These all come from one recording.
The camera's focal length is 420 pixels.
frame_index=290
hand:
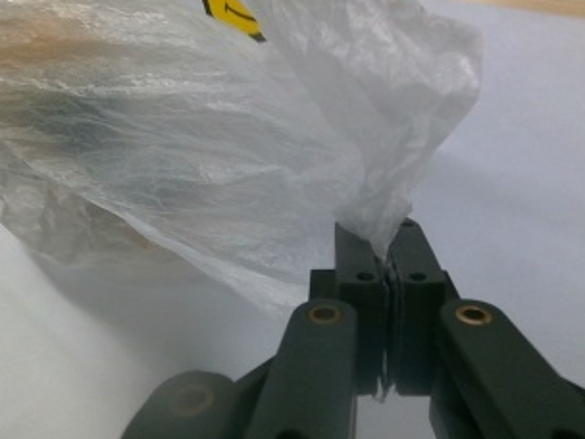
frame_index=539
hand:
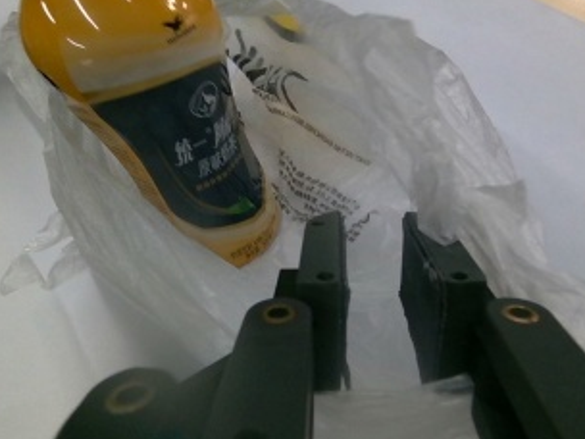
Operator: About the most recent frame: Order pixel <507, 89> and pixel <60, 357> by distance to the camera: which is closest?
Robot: Pixel <60, 357>.
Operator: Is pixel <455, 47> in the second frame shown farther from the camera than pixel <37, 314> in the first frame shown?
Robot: Yep.
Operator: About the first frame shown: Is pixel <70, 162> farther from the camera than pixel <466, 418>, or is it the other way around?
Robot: Pixel <70, 162>.
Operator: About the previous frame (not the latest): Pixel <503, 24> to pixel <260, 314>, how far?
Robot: 0.293 meters.
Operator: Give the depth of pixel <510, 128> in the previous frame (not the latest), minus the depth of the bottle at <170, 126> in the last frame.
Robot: 0.108 meters.
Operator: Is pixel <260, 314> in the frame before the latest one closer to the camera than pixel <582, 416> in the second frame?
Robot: Nope.
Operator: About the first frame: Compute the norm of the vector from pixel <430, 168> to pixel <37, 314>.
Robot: 0.244 meters.
